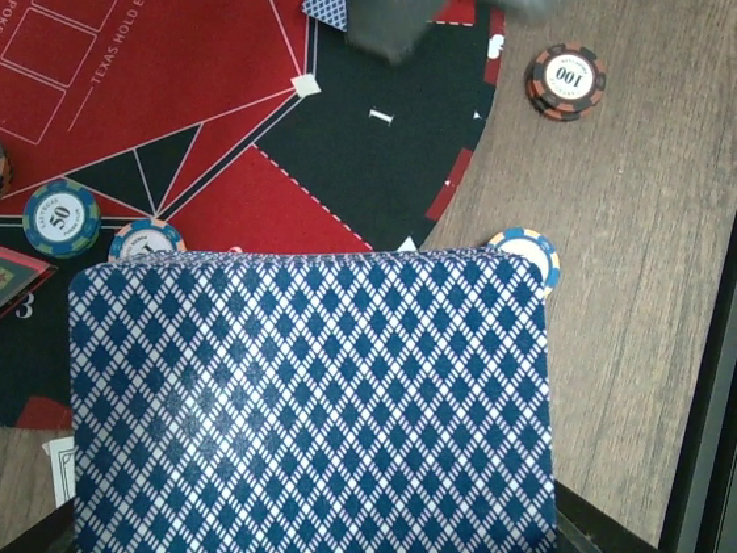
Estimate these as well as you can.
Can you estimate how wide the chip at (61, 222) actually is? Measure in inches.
Around 1.6 inches.
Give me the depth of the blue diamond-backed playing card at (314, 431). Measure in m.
Around 0.065 metres.
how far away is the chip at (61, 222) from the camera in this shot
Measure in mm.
Around 268 millimetres.
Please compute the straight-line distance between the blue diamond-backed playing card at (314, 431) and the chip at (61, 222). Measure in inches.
Around 9.9 inches.
